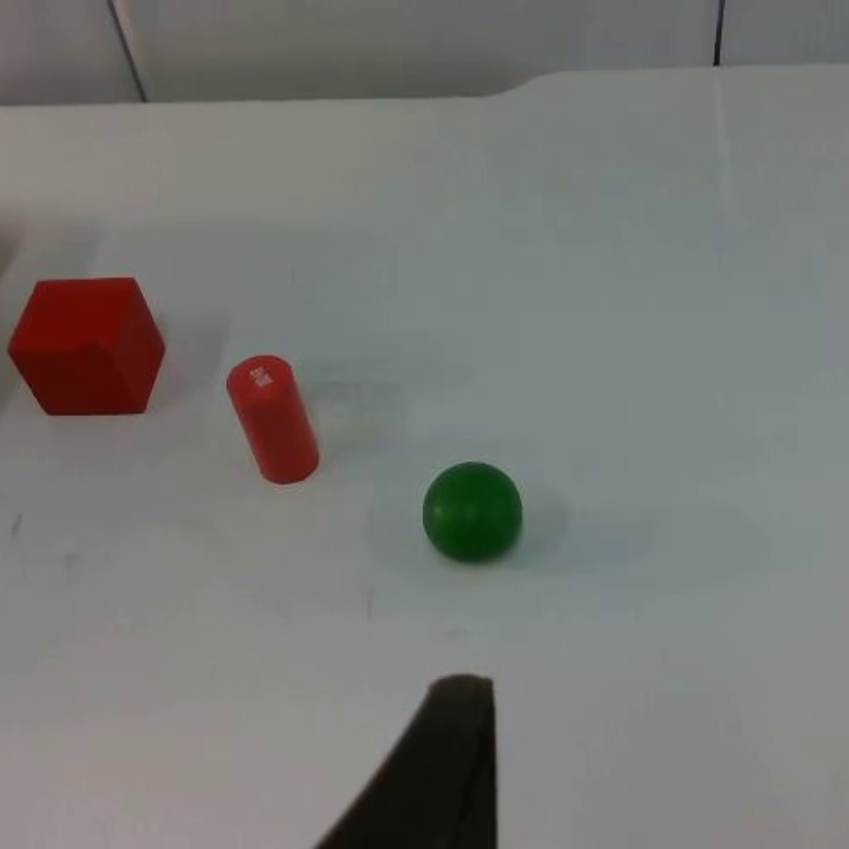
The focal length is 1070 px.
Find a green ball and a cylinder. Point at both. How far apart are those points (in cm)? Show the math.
Green ball: pixel (471, 512), depth: about 45.6 cm
Cylinder: pixel (273, 416), depth: about 47.5 cm
Difference across the image: about 9.8 cm
Depth difference = 47.5 - 45.6 = 1.9 cm
Distance = sqrt(difference across the image^2 + depth difference^2) = sqrt(9.8^2 + 1.9^2) = 10.0 cm
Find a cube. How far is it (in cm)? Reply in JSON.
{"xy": [89, 347], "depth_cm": 50.9}
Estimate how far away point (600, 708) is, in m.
0.428
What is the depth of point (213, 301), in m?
0.600
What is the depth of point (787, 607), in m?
0.455
